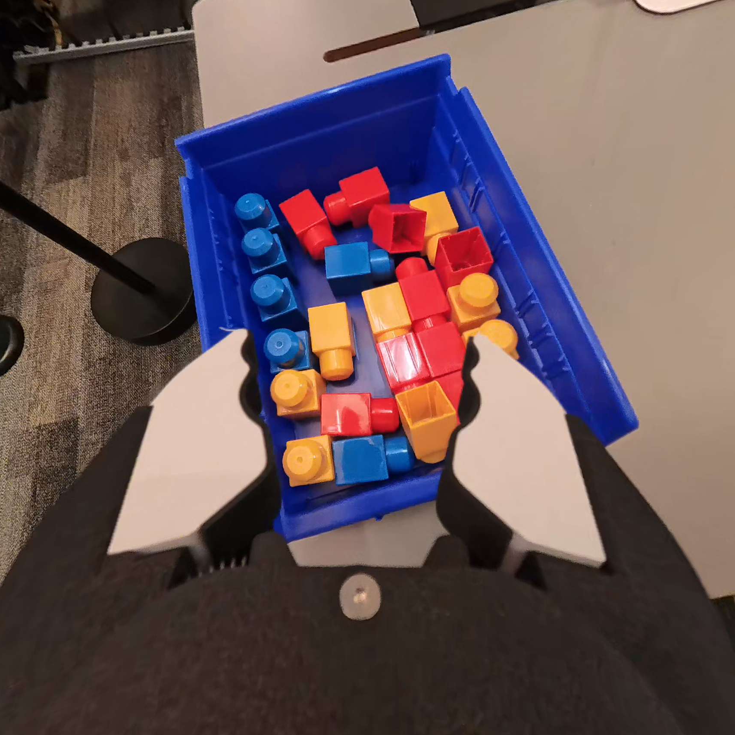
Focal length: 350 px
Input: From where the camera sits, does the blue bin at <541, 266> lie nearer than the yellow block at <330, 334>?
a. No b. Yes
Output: b
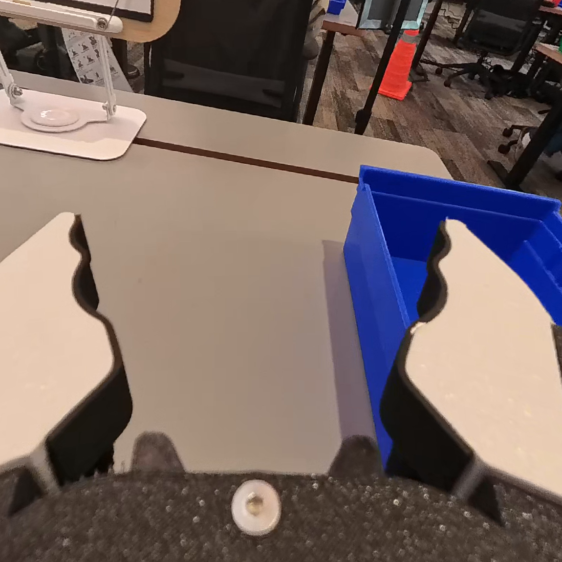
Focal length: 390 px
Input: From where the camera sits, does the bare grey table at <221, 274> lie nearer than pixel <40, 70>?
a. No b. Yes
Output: b
